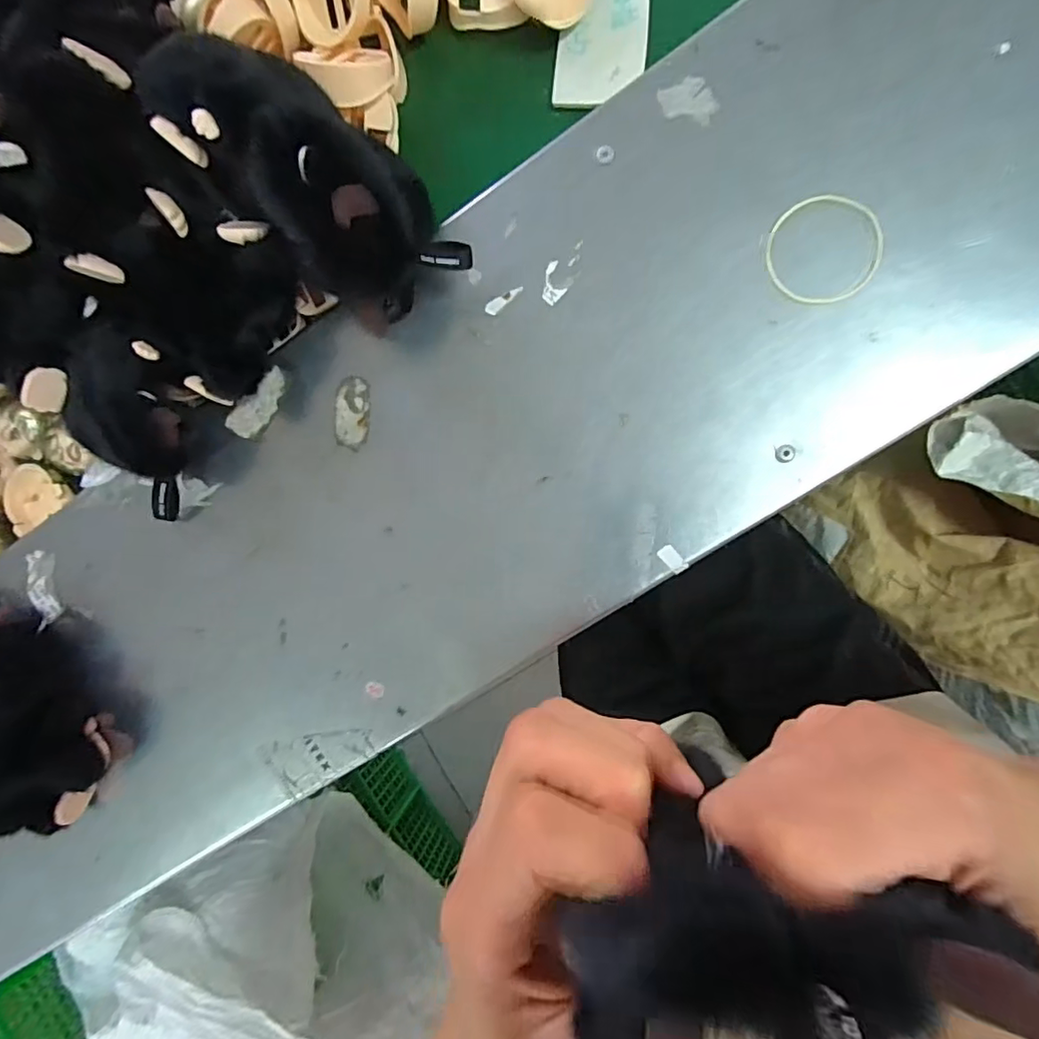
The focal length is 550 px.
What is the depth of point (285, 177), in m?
0.243
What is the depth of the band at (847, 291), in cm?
28.5
